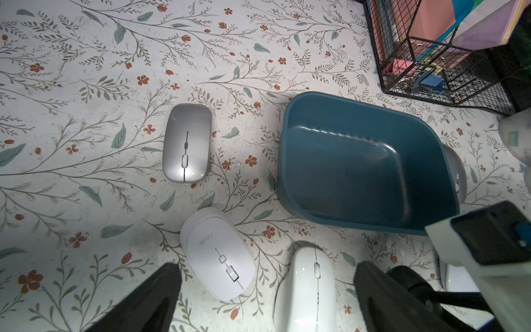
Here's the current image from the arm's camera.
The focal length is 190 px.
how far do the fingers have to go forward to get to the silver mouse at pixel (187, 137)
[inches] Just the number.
6
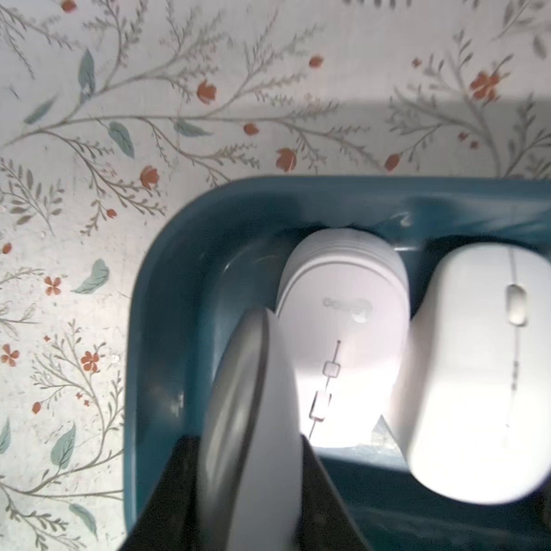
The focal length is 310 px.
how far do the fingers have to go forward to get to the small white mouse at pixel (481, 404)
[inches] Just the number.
1
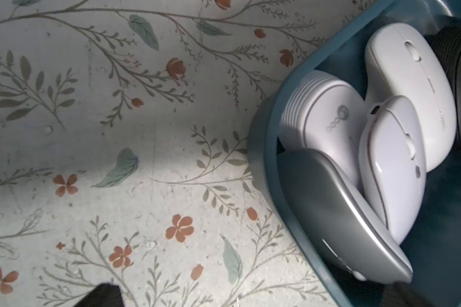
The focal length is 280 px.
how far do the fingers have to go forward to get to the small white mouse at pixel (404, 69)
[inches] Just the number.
5
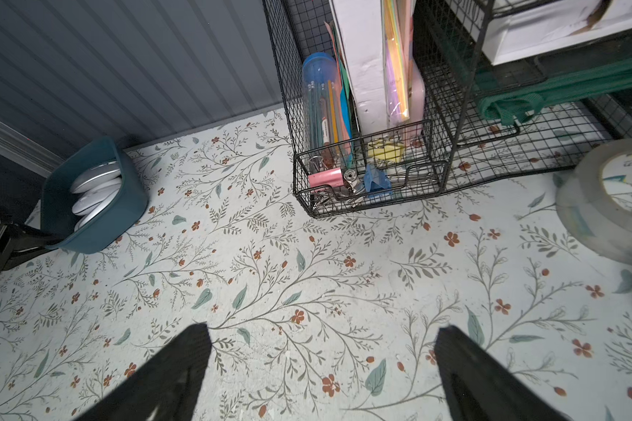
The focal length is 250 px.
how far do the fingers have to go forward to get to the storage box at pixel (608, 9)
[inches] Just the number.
7
